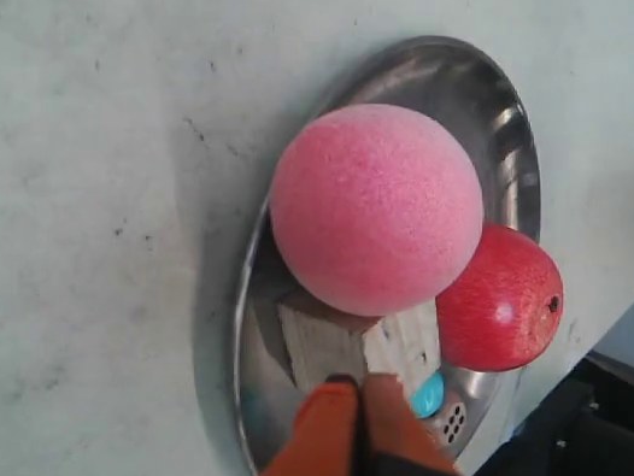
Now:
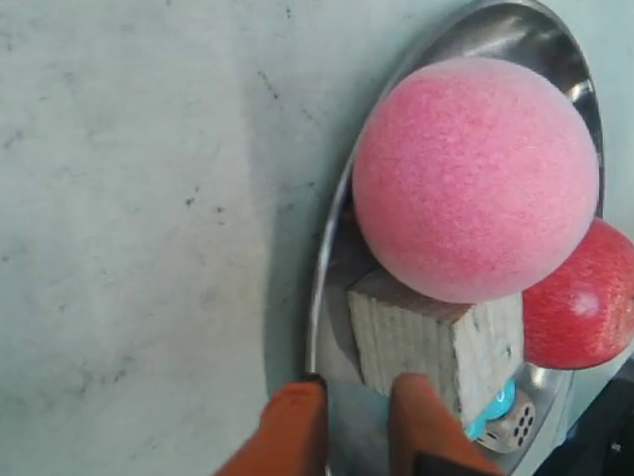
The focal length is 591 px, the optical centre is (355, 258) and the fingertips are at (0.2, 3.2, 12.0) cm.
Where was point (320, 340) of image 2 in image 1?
[245, 349]
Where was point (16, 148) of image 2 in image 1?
out of view
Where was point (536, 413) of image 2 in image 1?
[469, 412]
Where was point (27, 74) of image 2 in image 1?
out of view
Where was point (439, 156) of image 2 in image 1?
[331, 192]
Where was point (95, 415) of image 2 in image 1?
[29, 417]
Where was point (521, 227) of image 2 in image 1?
[405, 252]
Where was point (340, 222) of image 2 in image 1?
[262, 244]
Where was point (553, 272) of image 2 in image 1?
[454, 288]
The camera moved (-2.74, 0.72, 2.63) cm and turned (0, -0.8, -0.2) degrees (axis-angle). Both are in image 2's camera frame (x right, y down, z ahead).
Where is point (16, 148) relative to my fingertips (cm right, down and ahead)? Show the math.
Match in image 1: out of view, so can't triangulate
Depth: about 13.4 cm
Right of the camera = (x - centre x) * depth / focal length = (16 - 355) * 13.4 / 591 = -7.7 cm
Down from the camera = (y - centre y) * depth / focal length = (148 - 258) * 13.4 / 591 = -2.5 cm
From the fingertips = (right, down, depth) - fingertips = (-7.7, -2.5, 13.4) - (0.2, 3.2, 12.0) = (-7.9, -5.7, 1.4) cm
Would the fingertips close on that exact spot? no
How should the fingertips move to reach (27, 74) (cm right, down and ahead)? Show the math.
Match in image 1: out of view, so can't triangulate
Depth: about 13.3 cm
Right of the camera = (x - centre x) * depth / focal length = (27 - 355) * 13.3 / 591 = -7.4 cm
Down from the camera = (y - centre y) * depth / focal length = (74 - 258) * 13.3 / 591 = -4.1 cm
From the fingertips = (right, down, depth) - fingertips = (-7.4, -4.1, 13.3) - (0.2, 3.2, 12.0) = (-7.6, -7.3, 1.3) cm
Would the fingertips close on that exact spot? no
